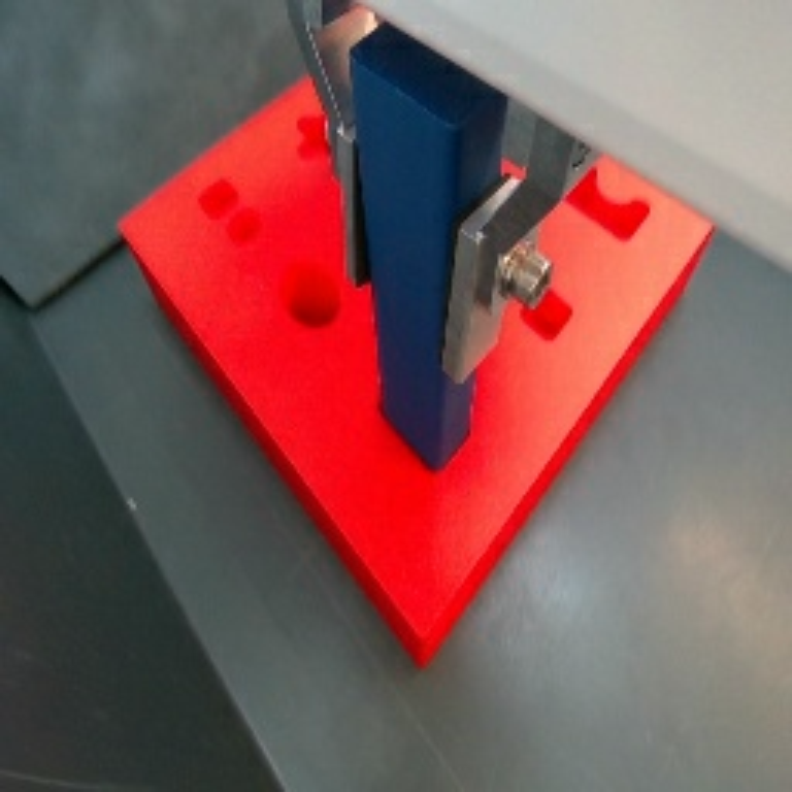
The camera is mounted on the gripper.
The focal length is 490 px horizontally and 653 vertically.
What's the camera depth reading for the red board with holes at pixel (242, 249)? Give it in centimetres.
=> roughly 24.9cm
